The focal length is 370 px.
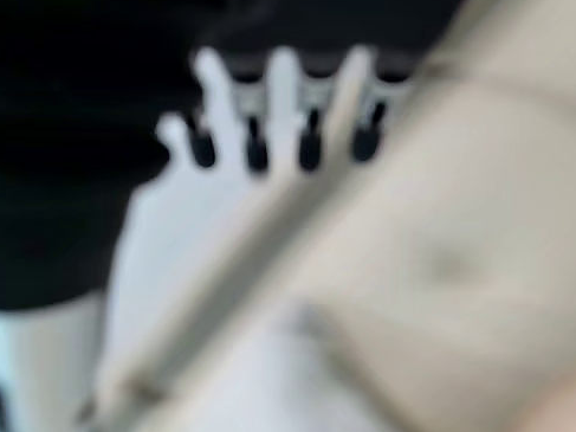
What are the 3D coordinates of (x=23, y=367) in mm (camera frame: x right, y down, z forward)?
(-96, 55, 135)

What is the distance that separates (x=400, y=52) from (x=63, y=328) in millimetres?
139

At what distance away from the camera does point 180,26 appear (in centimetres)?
6.6

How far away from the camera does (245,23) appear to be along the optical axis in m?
0.10

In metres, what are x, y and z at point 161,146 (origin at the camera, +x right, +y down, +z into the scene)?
(-0.036, -0.020, 0.108)

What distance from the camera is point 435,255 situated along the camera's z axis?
451 mm

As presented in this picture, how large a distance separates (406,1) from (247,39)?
48 millimetres

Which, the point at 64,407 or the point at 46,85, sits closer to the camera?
the point at 46,85

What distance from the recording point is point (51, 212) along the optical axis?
98 millimetres

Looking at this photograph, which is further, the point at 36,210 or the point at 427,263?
the point at 427,263

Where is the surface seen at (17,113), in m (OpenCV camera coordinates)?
(-0.061, -0.023, 0.085)

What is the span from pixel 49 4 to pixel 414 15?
0.09m

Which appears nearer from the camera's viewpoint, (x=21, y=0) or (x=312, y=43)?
(x=21, y=0)

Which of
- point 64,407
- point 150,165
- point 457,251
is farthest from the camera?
point 457,251

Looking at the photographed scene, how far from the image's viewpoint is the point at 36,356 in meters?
0.13

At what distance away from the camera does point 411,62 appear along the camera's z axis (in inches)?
3.92

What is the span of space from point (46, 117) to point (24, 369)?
0.332 ft

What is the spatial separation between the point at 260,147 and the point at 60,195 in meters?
0.12

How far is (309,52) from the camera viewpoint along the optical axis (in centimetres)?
10.9

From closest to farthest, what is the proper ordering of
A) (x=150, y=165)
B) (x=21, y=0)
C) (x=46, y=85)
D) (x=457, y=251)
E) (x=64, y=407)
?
(x=21, y=0) → (x=46, y=85) → (x=150, y=165) → (x=64, y=407) → (x=457, y=251)

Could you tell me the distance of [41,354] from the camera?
13.4cm

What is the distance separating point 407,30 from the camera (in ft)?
0.33

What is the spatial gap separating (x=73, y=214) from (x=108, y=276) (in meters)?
0.04
